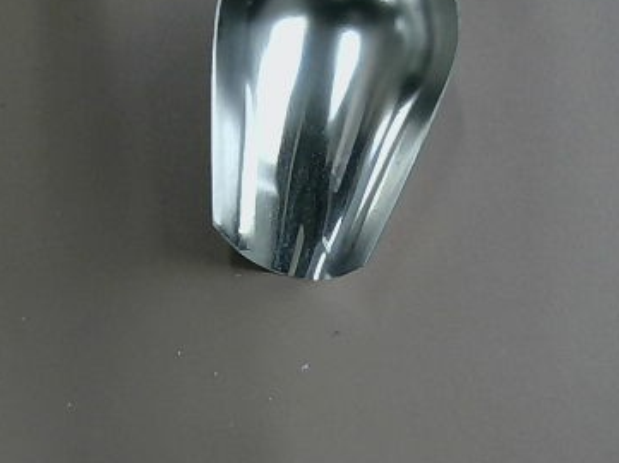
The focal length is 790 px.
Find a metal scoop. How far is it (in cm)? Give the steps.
Location: (326, 96)
Edge pixels: (211, 90), (440, 95)
Apparent size = sqrt((440 - 211)^2 + (95 - 90)^2) = 229 px
Real size ≈ 9.2 cm
Distance from the camera = focal length * real size / apparent size = 790 * 9.2 / 229 = 31.7 cm
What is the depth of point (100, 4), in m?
0.35
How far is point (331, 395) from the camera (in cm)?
34.7
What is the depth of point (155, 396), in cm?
35.0
